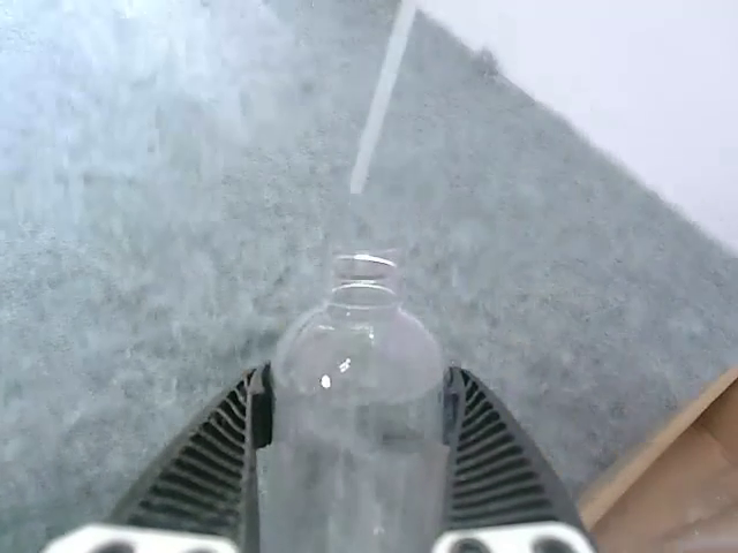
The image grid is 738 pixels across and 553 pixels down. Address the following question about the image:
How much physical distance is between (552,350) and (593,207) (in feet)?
0.488

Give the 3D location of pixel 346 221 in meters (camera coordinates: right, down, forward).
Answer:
(-0.020, -0.034, 0.317)

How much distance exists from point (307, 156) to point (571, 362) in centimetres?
20.8

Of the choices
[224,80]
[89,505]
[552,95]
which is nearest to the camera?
[89,505]

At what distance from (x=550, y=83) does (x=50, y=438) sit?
0.462 meters

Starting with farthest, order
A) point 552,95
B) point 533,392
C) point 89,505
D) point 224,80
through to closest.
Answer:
1. point 552,95
2. point 224,80
3. point 533,392
4. point 89,505

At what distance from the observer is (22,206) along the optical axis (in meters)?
0.270

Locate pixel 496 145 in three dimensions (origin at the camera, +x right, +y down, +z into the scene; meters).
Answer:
(0.092, -0.104, 0.411)

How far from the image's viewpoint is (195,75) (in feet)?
1.197

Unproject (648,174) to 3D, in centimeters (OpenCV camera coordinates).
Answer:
(22.5, -8.6, 43.7)

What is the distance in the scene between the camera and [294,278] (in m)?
0.283

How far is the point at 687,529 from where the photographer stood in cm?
24.8

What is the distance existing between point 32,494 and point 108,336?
7.1 cm

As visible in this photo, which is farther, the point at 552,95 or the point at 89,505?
the point at 552,95

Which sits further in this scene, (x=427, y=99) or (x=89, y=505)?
(x=427, y=99)

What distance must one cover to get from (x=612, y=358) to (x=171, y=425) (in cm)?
24.1

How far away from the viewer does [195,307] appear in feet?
0.849

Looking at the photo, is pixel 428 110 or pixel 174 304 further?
pixel 428 110

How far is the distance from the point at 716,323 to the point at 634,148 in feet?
0.547

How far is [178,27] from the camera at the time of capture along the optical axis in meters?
0.394

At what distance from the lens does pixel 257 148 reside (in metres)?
0.336

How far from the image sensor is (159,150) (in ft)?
1.030

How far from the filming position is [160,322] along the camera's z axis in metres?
0.250
